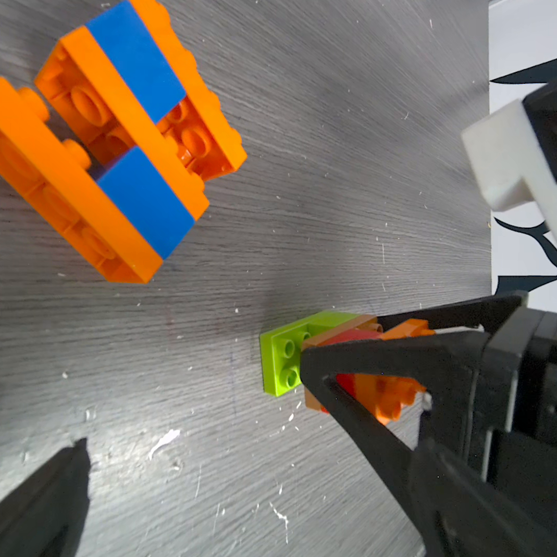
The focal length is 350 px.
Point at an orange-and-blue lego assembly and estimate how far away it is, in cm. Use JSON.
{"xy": [119, 78], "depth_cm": 11.1}
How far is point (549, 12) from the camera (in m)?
0.584
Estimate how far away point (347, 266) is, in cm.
26.1
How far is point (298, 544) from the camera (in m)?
0.217
